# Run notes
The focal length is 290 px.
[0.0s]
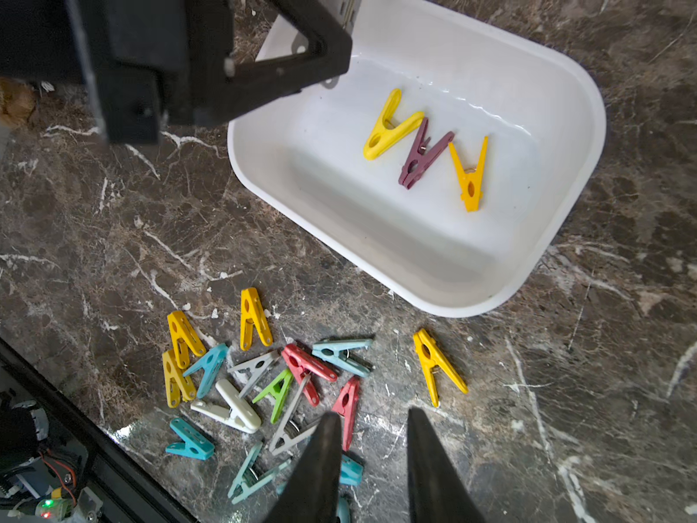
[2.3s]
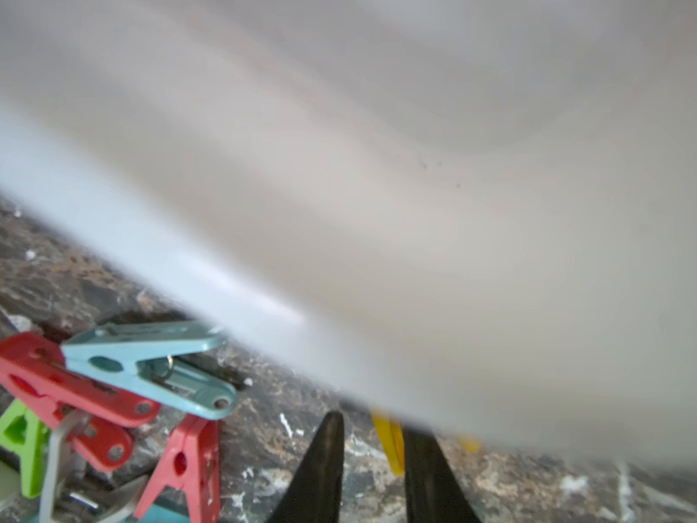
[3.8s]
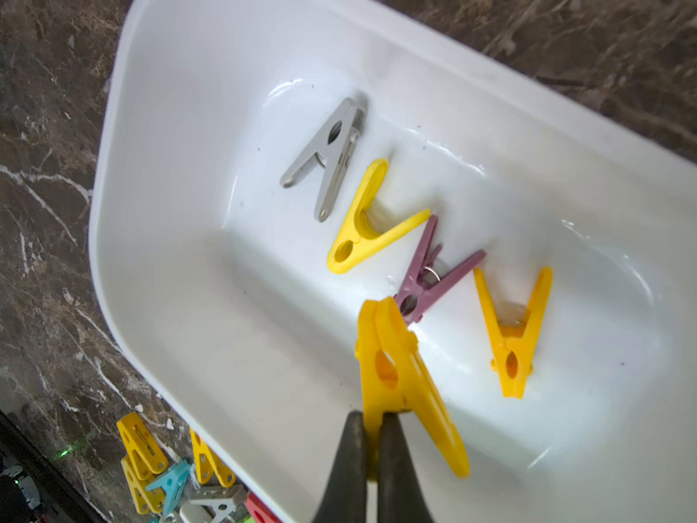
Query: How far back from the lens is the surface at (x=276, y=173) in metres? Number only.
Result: 0.171
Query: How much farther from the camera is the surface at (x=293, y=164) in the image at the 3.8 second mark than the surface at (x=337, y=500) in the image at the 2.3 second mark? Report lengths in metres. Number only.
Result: 0.071
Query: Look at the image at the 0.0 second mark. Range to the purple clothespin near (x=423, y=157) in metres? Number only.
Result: 0.234
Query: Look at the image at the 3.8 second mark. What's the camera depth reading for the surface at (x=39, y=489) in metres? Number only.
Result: 0.375
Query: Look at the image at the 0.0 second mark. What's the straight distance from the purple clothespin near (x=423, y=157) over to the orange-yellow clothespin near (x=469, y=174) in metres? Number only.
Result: 0.039
